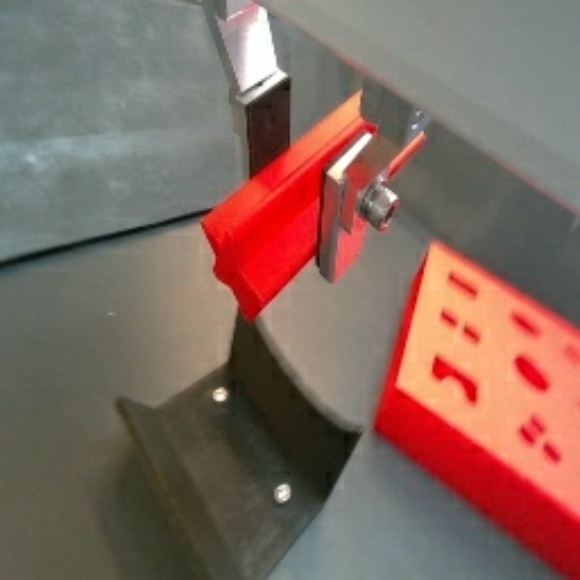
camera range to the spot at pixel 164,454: 0.233 m
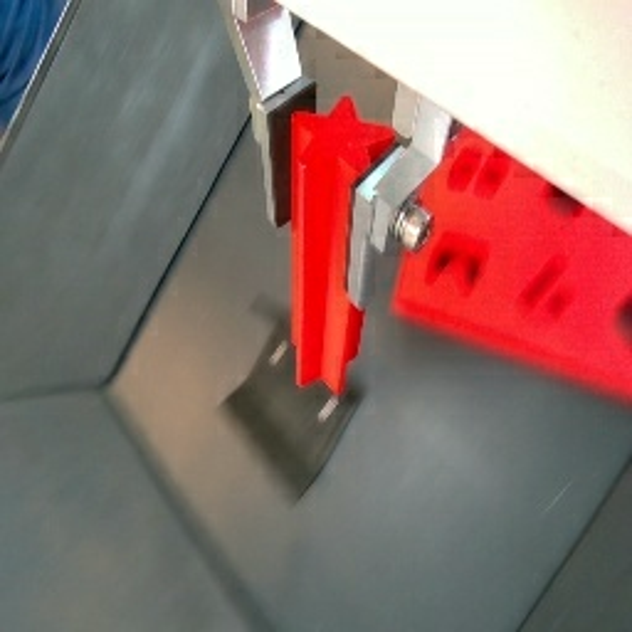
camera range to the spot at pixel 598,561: 0.315 m
